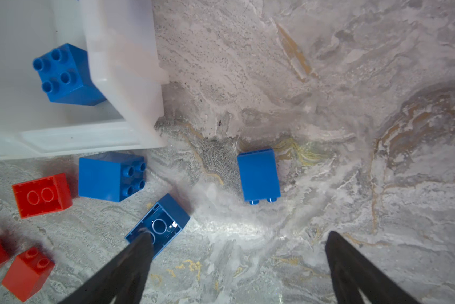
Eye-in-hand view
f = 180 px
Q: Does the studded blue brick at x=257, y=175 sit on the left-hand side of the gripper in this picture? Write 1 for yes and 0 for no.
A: 0
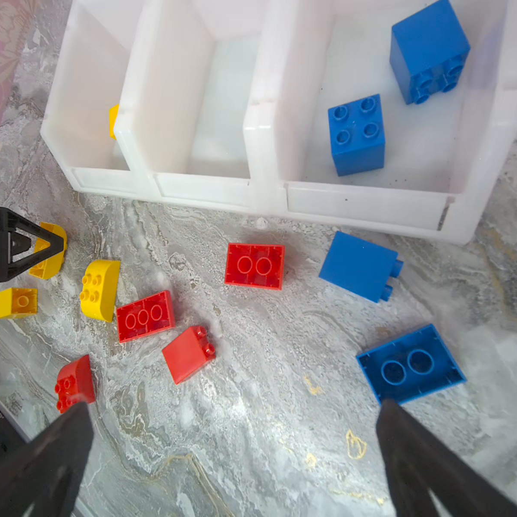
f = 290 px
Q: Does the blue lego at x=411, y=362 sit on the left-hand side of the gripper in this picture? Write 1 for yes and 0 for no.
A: 0
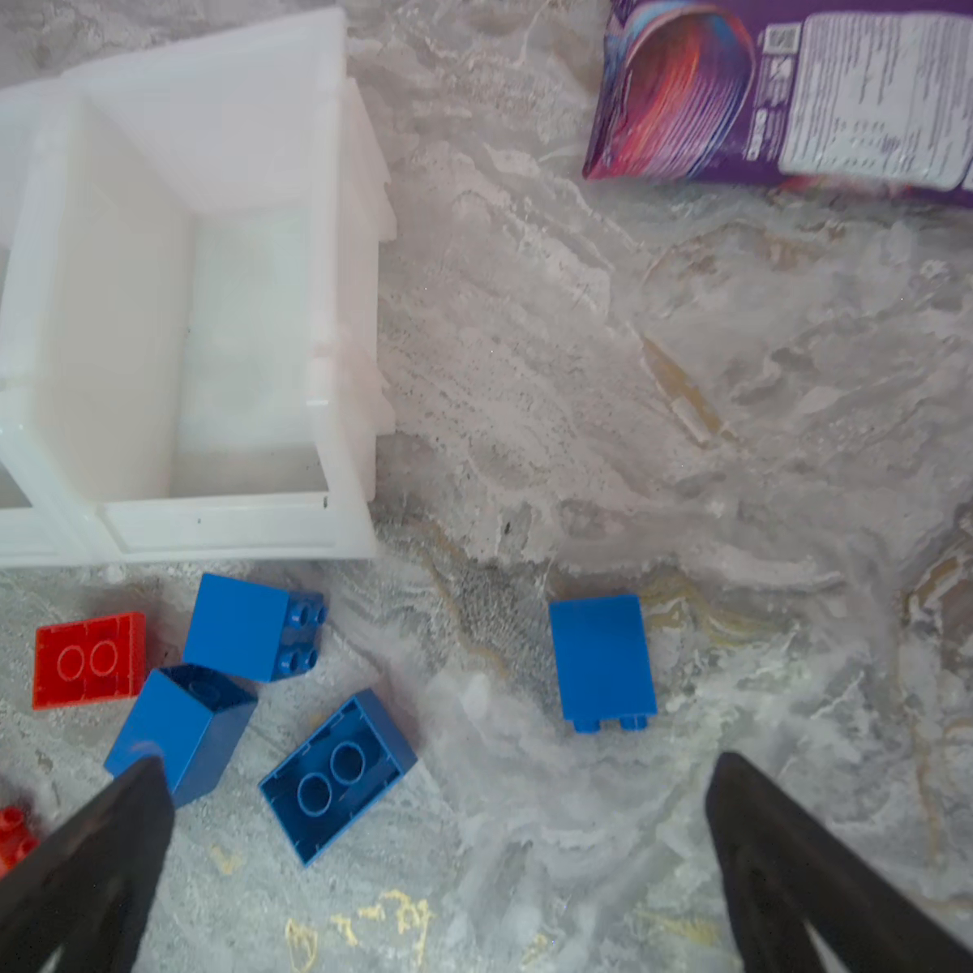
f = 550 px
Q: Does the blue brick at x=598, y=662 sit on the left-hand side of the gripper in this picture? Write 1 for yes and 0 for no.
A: 0
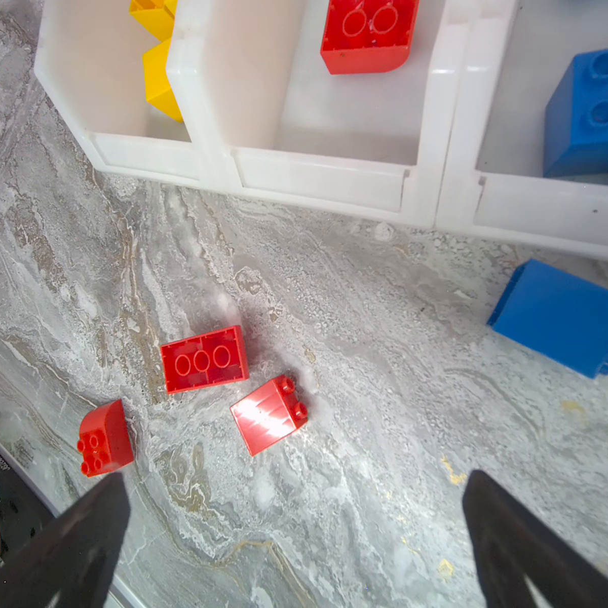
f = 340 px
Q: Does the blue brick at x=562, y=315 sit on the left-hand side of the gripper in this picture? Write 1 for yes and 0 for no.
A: 0
